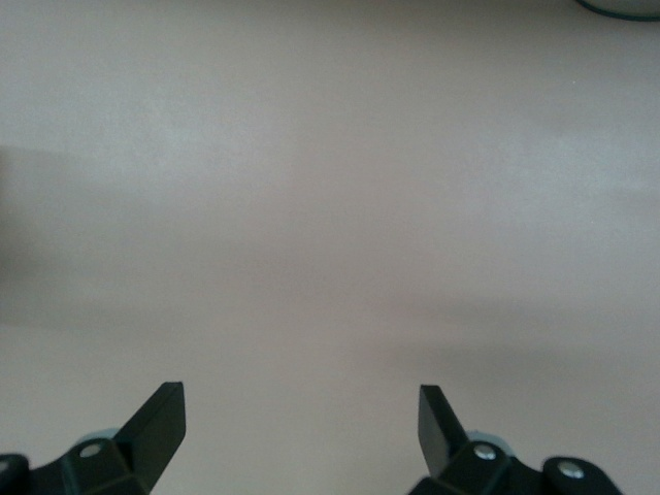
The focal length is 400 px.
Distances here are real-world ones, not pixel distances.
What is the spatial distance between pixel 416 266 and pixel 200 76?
395 mm

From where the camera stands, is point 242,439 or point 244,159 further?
point 242,439

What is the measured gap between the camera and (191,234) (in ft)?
1.844

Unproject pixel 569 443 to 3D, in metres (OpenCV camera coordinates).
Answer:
(0.358, 0.294, 0.596)

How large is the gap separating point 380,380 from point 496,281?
0.221 metres

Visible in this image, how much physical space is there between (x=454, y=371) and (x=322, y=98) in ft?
1.419

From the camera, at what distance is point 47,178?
55.4 centimetres

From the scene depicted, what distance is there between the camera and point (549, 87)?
53.8 cm

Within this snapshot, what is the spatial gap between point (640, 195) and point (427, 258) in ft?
1.022

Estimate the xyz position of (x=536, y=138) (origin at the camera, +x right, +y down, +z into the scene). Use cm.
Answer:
(28.1, -15.2, 54.6)

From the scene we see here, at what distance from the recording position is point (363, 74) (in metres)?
0.537

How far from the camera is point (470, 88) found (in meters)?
0.539

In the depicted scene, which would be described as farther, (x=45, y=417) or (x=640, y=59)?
(x=45, y=417)

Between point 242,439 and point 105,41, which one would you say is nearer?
point 105,41

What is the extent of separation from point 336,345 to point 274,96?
36.0 centimetres

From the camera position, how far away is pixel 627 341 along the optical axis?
1.899 ft

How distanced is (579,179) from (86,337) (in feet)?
2.431

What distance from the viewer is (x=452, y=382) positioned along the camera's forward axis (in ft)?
1.922

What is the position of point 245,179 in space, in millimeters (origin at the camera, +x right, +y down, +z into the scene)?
(-120, -96, 553)

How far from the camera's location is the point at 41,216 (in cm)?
56.0

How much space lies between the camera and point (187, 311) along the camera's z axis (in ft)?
1.886
